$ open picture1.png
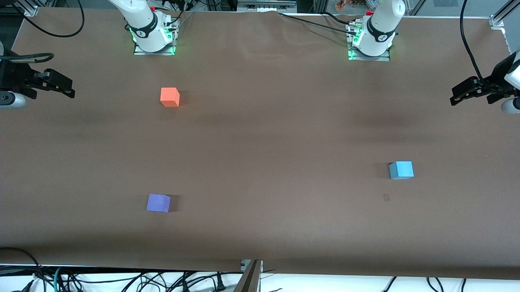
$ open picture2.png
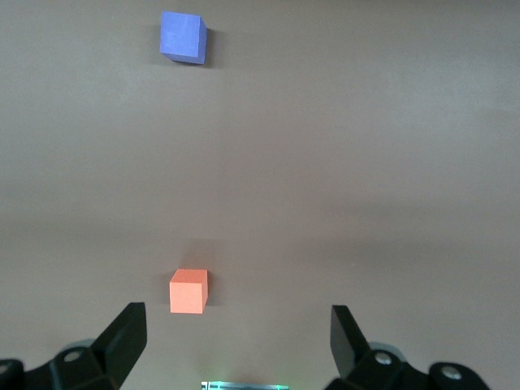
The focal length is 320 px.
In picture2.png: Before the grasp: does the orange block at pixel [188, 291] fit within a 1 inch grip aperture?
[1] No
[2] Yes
[1] No
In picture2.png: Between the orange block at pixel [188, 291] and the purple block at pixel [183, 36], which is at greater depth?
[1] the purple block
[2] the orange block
[2] the orange block
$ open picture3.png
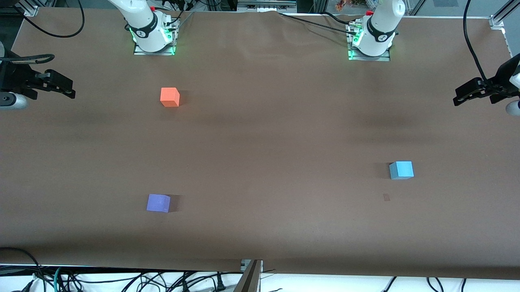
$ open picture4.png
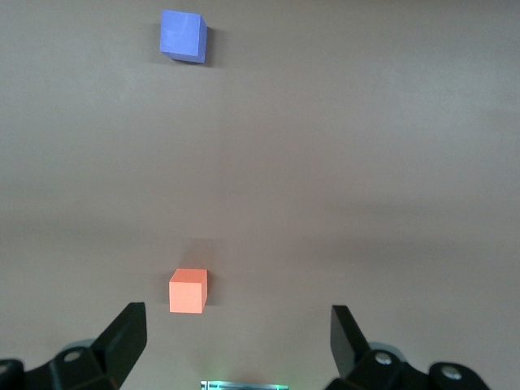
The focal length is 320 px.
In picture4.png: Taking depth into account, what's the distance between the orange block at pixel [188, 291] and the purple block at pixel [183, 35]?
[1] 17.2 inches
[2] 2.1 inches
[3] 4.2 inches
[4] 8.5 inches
[1] 17.2 inches
